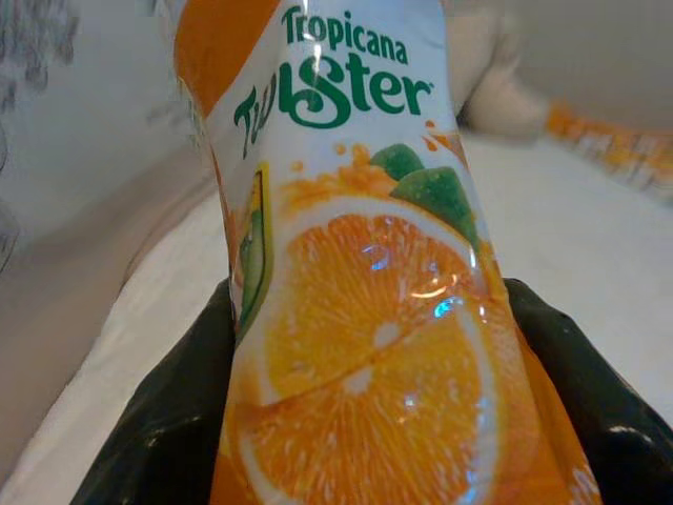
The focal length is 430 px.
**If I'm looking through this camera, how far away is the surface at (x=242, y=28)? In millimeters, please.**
Approx. 84 mm

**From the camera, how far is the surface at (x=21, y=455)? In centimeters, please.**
Approx. 22.6 cm

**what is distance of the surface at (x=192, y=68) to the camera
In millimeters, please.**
Approx. 103 mm

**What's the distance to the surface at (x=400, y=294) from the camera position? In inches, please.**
Approx. 2.5 in

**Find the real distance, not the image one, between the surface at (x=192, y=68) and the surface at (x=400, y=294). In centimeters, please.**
Approx. 7.8 cm

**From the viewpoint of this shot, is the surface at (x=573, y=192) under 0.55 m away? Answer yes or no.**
No

